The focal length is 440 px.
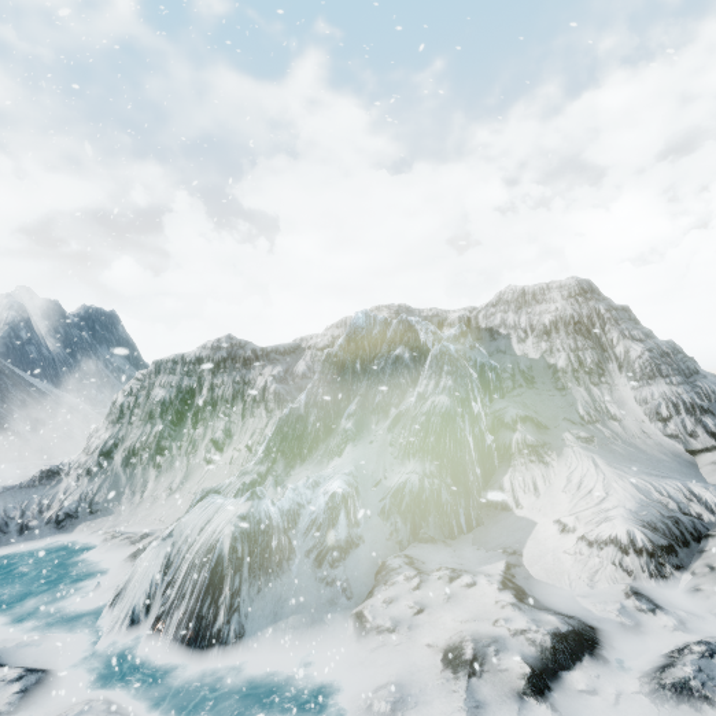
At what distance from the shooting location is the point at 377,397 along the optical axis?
1151cm

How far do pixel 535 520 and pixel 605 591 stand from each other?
1967 millimetres

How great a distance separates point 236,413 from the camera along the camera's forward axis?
14.7 metres

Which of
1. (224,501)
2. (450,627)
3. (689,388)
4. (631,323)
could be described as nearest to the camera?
(450,627)

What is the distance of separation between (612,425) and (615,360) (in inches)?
89.3

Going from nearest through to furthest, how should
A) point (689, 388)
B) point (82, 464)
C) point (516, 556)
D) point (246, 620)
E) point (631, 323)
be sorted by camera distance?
point (246, 620)
point (516, 556)
point (689, 388)
point (631, 323)
point (82, 464)

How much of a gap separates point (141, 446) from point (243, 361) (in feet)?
13.7

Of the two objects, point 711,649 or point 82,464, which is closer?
point 711,649

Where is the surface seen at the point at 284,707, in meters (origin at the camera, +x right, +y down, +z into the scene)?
(-0.78, 3.80, 4.79)

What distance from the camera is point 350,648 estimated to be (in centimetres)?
528

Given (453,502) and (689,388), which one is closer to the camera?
(453,502)

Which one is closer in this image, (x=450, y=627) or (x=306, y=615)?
(x=450, y=627)

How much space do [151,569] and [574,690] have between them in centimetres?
598

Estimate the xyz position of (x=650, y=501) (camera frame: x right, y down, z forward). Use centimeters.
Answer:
(488, 240, 693)

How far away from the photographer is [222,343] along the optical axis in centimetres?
1659

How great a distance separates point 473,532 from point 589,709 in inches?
160

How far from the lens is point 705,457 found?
28.7ft

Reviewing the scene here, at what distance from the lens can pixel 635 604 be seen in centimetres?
510

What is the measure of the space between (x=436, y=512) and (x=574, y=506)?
7.96 feet

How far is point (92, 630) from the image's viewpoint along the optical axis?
688cm

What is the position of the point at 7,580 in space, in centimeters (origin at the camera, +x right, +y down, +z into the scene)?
(-714, 460, 949)

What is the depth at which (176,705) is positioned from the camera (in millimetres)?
5074

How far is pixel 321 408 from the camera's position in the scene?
37.6 ft
